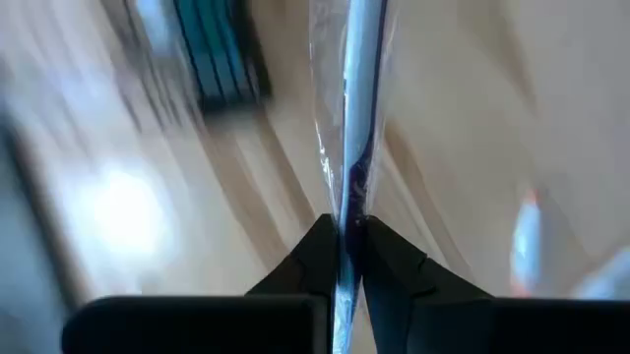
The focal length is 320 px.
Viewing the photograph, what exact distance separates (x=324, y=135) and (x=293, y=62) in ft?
0.247

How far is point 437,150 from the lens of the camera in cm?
25.1

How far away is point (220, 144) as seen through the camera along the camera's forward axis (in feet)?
1.095

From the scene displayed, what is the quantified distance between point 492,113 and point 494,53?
4.4 cm

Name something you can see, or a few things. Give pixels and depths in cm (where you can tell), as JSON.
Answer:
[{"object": "wrapped toothbrush", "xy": [356, 109]}, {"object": "handle", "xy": [346, 211], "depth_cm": 8.7}]

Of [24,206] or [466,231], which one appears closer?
[466,231]

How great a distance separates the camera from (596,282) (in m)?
0.215

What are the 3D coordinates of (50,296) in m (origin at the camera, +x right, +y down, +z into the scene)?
(-0.377, 0.166, 0.447)

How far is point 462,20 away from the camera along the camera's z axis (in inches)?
9.40

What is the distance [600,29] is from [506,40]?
53 millimetres

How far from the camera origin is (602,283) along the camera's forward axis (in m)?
0.213

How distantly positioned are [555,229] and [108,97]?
48.6 cm

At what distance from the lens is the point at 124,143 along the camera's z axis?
392mm

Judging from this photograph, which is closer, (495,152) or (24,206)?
(495,152)

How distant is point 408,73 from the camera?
0.842ft

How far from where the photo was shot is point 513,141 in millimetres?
230

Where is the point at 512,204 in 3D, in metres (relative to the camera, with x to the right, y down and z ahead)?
(0.144, 0.018, 0.233)

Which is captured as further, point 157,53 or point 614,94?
point 157,53
